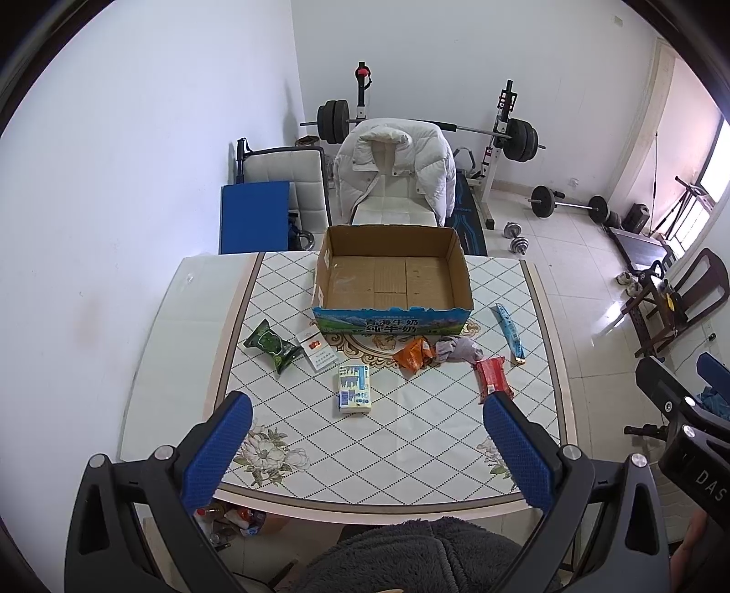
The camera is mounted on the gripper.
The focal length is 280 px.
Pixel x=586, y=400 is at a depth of 116.7 centimetres.
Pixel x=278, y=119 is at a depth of 138.7 centimetres.
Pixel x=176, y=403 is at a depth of 54.4 centimetres.
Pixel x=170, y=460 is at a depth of 6.6 centimetres.
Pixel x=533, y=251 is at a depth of 177.4 centimetres.
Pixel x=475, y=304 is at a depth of 68.8 centimetres.
